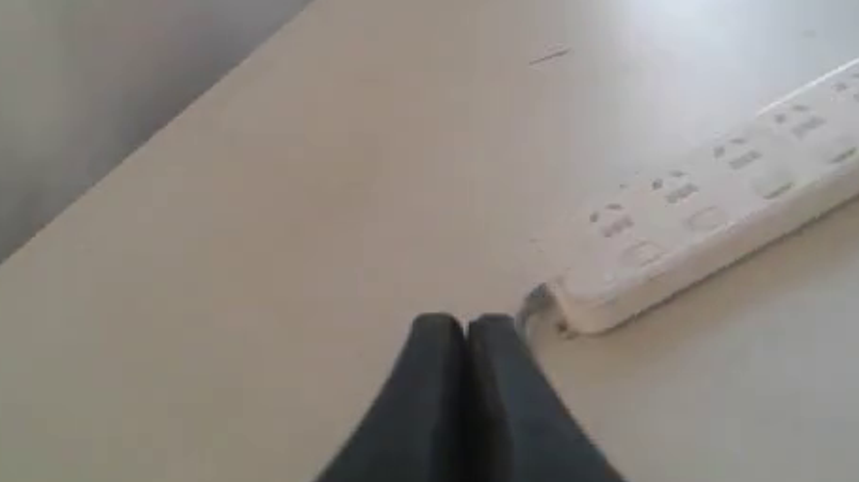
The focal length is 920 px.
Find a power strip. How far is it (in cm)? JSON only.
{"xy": [754, 187], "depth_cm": 48.9}
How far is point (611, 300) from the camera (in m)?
0.47
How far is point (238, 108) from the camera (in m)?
0.74
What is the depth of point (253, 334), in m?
0.56
